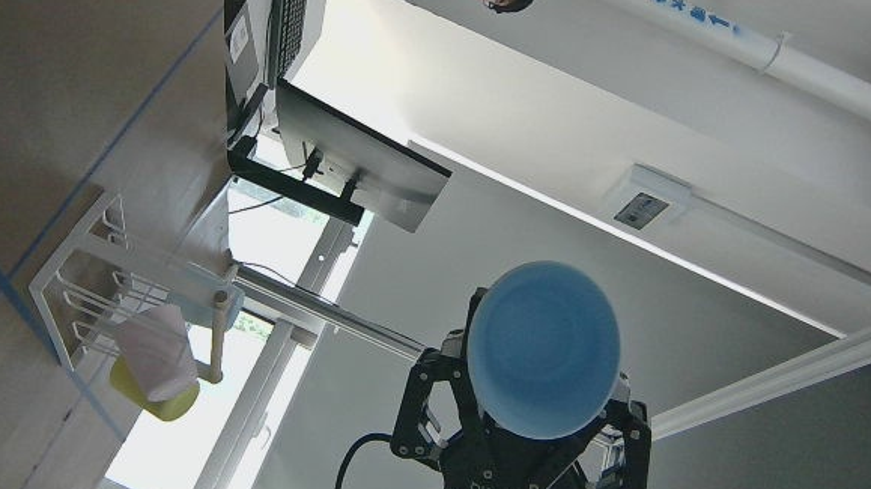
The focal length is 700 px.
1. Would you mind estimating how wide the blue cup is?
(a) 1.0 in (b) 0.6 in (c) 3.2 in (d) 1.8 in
c
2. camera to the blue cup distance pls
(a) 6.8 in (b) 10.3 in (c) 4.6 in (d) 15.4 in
d
